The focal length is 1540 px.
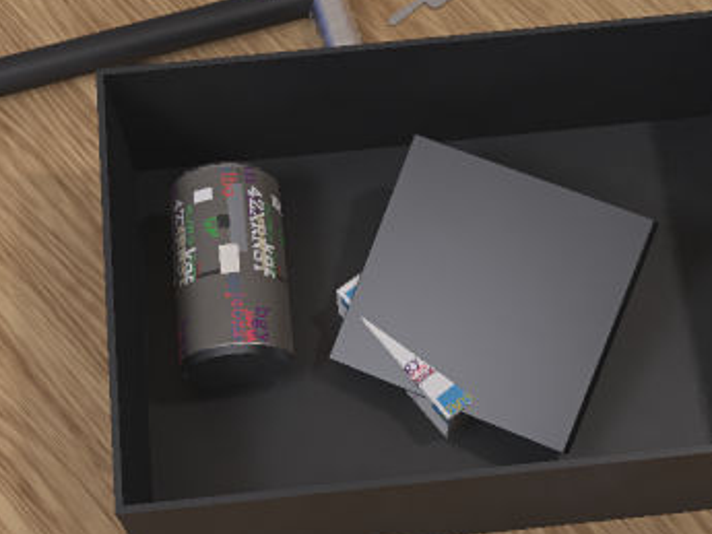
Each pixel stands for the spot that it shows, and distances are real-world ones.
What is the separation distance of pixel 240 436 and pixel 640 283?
26.1cm

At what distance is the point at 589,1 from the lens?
1.030 metres

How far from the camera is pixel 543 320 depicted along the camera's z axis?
2.853 feet

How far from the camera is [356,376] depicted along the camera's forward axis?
0.921 meters

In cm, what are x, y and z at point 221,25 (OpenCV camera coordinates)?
(-8.7, -15.6, 100.3)

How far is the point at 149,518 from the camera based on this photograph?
78.2 cm

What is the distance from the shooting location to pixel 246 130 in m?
0.948

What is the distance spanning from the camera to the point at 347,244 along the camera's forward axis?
37.68 inches

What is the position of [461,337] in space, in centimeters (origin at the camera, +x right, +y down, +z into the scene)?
(6.0, 4.0, 88.1)

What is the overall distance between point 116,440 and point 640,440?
0.312m

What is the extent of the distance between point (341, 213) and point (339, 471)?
0.550 ft

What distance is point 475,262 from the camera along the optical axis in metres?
0.883

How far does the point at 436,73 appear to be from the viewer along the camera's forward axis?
90.8 centimetres

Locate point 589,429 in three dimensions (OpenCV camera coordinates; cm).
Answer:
(13.8, 9.6, 90.4)

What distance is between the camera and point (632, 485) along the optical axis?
81.9cm

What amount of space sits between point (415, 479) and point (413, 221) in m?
0.181
